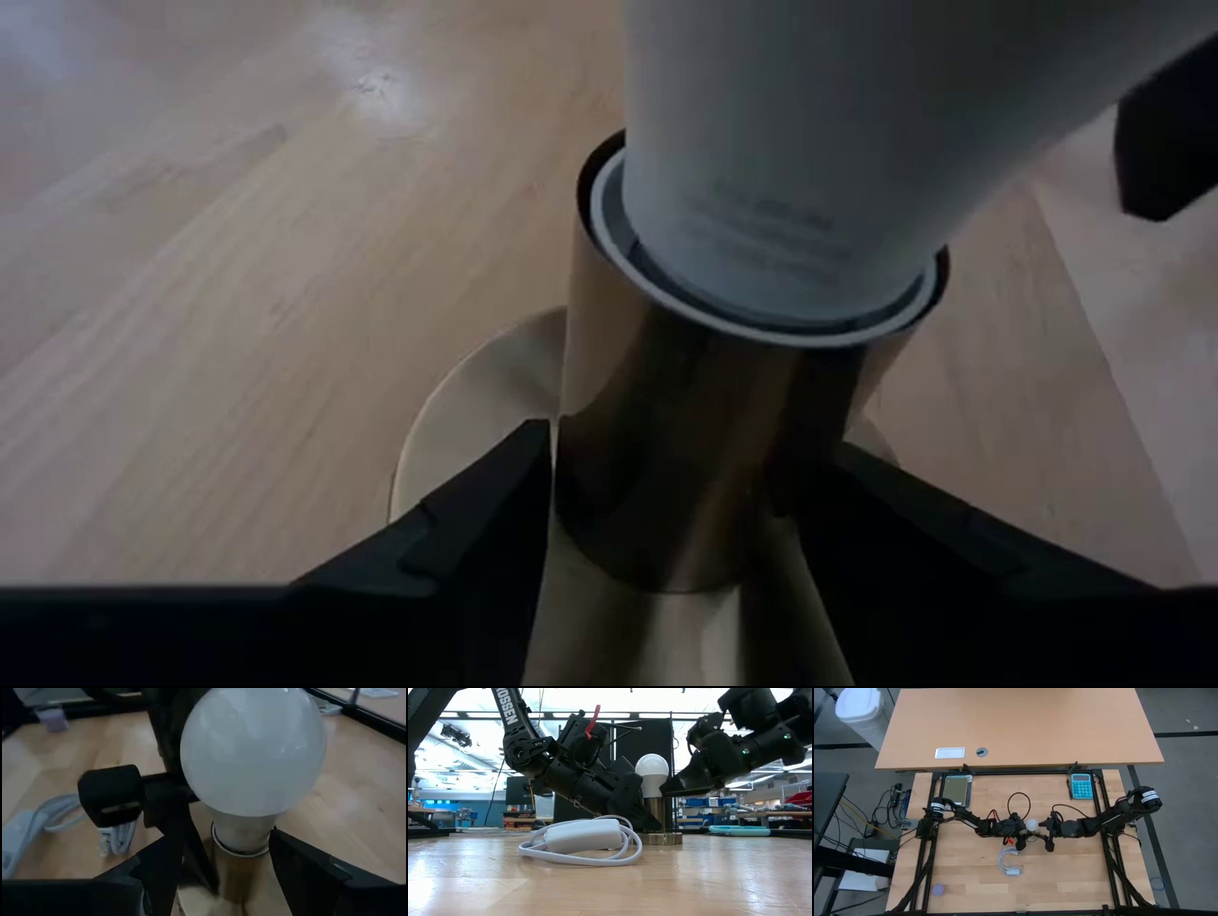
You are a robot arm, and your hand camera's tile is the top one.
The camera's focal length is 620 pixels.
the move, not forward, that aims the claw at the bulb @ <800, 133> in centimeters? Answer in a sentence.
Pointing the fingers straight at the bulb @ <800, 133> calls for a shift of 1 centimetre right and 5 centimetres up.
